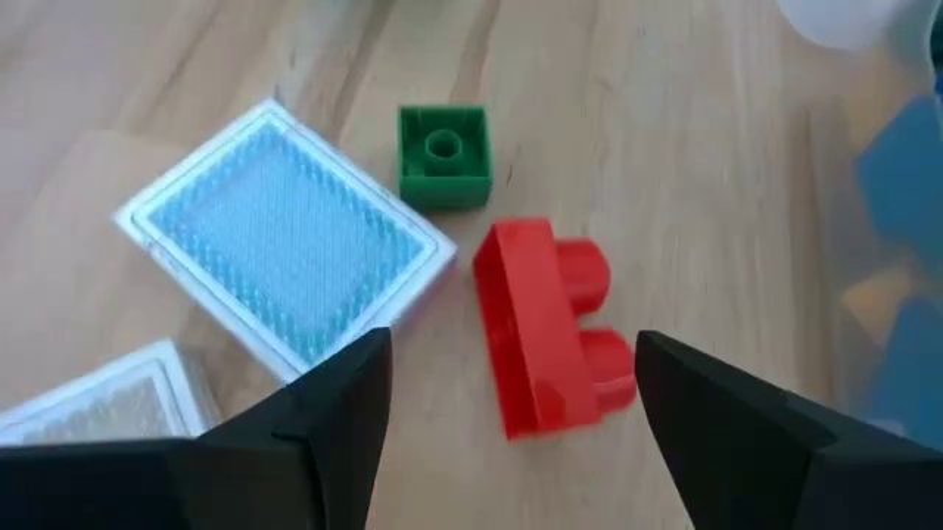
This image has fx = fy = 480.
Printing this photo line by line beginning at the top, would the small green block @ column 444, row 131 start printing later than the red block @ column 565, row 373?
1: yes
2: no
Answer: 2
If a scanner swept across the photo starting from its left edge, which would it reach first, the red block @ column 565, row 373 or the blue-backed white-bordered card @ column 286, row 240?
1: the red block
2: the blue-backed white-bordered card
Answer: 2
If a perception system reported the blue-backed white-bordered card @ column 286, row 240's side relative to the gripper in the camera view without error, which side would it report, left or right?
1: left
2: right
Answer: 1
